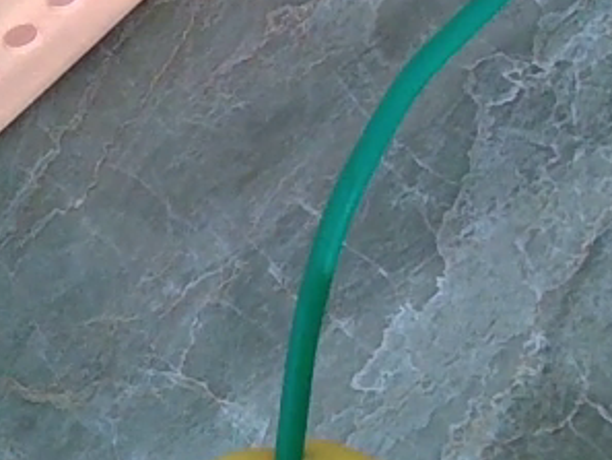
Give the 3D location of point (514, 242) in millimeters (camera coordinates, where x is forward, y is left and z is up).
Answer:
(149, -38, -2)

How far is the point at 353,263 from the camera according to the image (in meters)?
0.163

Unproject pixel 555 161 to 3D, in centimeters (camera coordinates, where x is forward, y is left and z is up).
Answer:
(14.7, -4.5, 1.2)

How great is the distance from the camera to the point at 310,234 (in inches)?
6.60

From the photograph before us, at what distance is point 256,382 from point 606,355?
6.9 centimetres

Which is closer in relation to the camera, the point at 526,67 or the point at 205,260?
the point at 526,67

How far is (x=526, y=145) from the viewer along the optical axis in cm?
15.0

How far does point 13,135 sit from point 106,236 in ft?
0.144

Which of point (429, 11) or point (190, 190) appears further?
point (190, 190)

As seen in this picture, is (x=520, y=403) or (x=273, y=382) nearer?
(x=520, y=403)

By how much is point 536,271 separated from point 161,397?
0.281 ft

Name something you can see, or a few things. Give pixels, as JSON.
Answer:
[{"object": "green cable", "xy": [419, 69]}]

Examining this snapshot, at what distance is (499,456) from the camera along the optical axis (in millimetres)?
145

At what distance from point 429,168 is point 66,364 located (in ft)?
0.324

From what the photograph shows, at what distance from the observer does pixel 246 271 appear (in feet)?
0.569

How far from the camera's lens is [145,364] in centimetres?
18.3

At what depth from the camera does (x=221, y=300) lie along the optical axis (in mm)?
175

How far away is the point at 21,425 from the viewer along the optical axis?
0.197 m
